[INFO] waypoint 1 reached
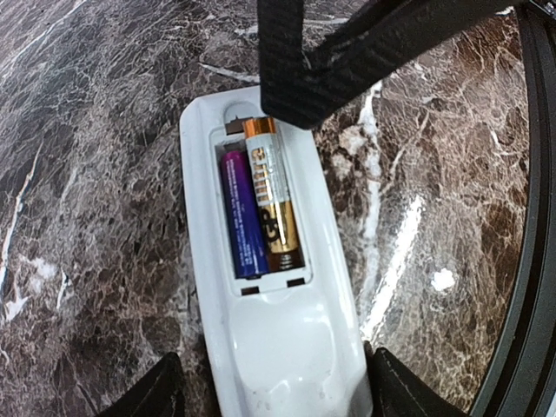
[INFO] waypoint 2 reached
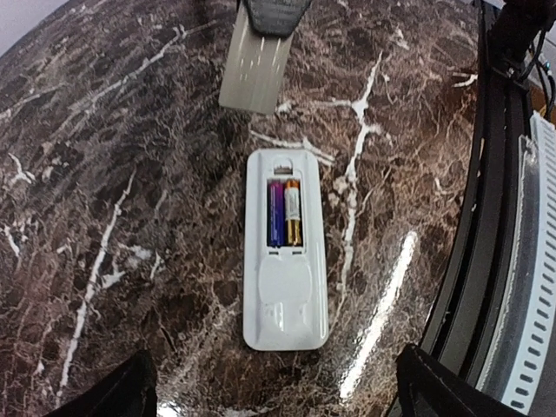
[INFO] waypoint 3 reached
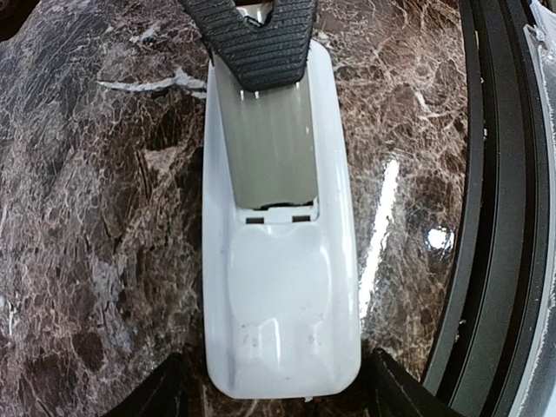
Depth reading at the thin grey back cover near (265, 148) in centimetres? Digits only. 7.5
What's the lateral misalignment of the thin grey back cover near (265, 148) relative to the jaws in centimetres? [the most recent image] left by 0.4
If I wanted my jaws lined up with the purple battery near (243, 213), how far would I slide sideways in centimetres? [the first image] left by 1.1
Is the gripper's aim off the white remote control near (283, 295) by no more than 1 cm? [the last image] nope
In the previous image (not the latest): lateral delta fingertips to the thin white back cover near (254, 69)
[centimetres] left by 0.9
